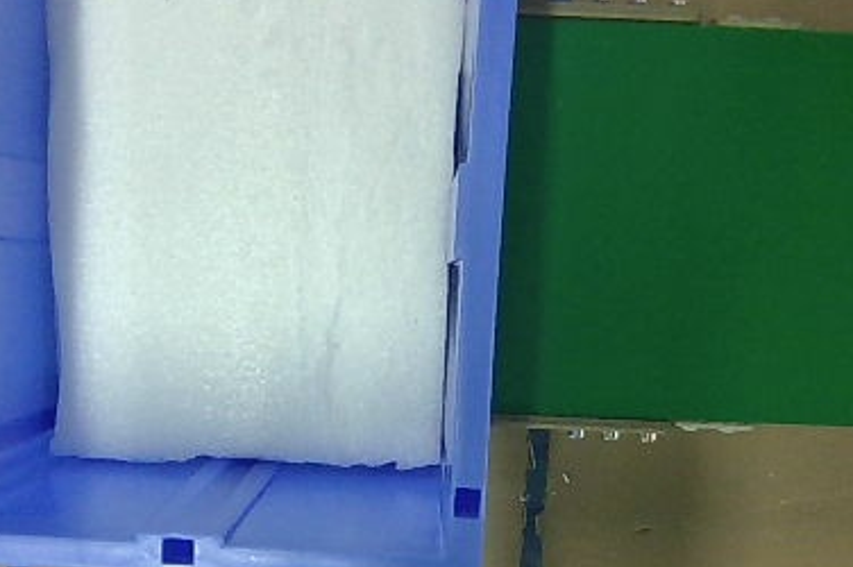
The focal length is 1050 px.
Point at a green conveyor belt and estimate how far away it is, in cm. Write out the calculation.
Location: (772, 227)
Edges: (818, 423), (835, 35)
Span in pixels = √((835 - 818)² + (423 - 35)²) = 388 px
Physical span ≈ 14.6 cm
Depth = focal length · physical span / span in pixels = 1050 · 14.6 / 388 = 39.5 cm
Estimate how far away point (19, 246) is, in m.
0.42
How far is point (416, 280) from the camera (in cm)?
44.1
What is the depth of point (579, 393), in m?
0.41
